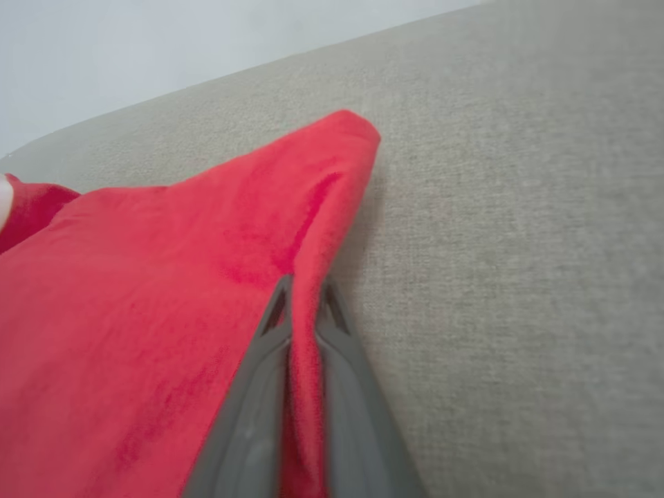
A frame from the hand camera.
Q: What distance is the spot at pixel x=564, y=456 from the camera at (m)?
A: 0.071 m
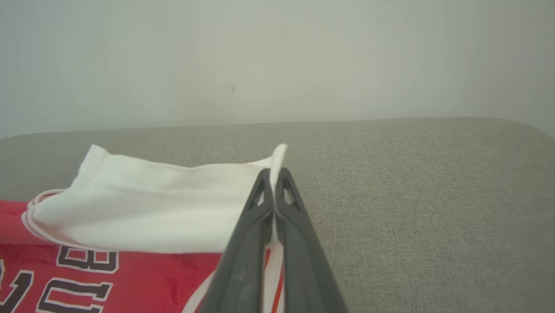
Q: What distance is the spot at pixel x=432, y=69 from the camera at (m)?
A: 0.409 m
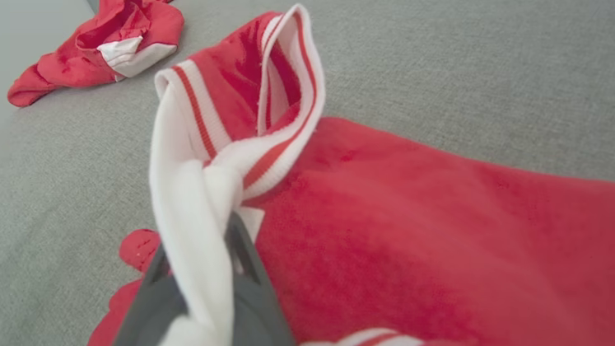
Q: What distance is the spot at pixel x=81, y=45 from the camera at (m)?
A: 0.337 m
